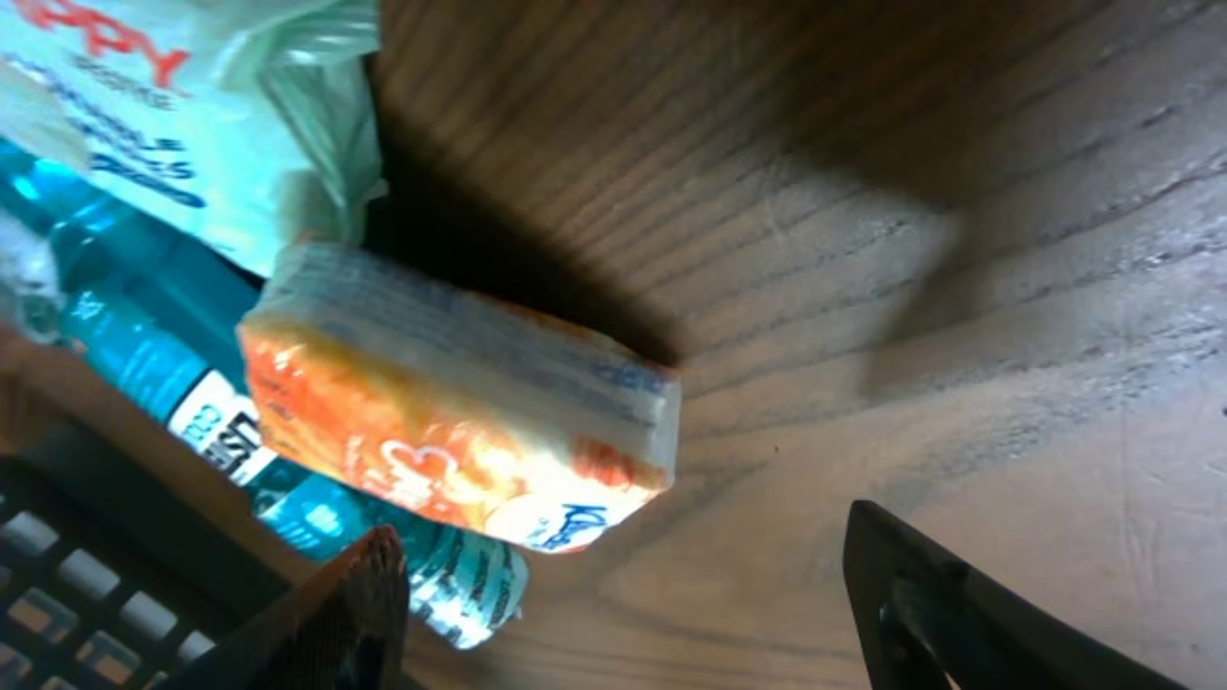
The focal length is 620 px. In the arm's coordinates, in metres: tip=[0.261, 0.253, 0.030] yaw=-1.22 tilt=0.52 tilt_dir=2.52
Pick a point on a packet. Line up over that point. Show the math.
Packet: at (441, 395)
Where the gripper would land: (646, 495)
Gap right in the image ≈ -0.030 m
Gap up in the image ≈ 0.019 m
Image right, in the arm's axes = (cos(yaw), sin(yaw)) = (cos(-1.22), sin(-1.22)) = (0.344, -0.939)
Image up, in the arm's axes = (-sin(yaw), cos(yaw)) = (0.939, 0.344)
Move = gap right × image right + gap up × image up = -0.030 × (0.344, -0.939) + 0.019 × (0.939, 0.344) = (0.008, 0.035) m
New position = tip + move = (0.261, 0.253) + (0.008, 0.035) = (0.269, 0.288) m
Distance to move = √(0.008² + 0.035²) = 0.036 m
Already lined up (within 0.02 m)? 0.036 ≥ 0.02, so no
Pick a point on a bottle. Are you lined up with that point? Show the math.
Bottle: at (121, 317)
Where the gripper would land: (646, 495)
Gap right in the image ≈ -0.121 m
Gap up in the image ≈ 0.004 m
Image right, in the arm's axes = (cos(yaw), sin(yaw)) = (cos(-1.22), sin(-1.22)) = (0.344, -0.939)
Image up, in the arm's axes = (-sin(yaw), cos(yaw)) = (0.939, 0.344)
Move = gap right × image right + gap up × image up = -0.121 × (0.344, -0.939) + 0.004 × (0.939, 0.344) = (-0.038, 0.115) m
New position = tip + move = (0.261, 0.253) + (-0.038, 0.115) = (0.223, 0.368) m
Distance to move = √((-0.038)² + 0.115²) = 0.121 m
Lined up (within 0.02 m)? 0.121 ≥ 0.02, so no
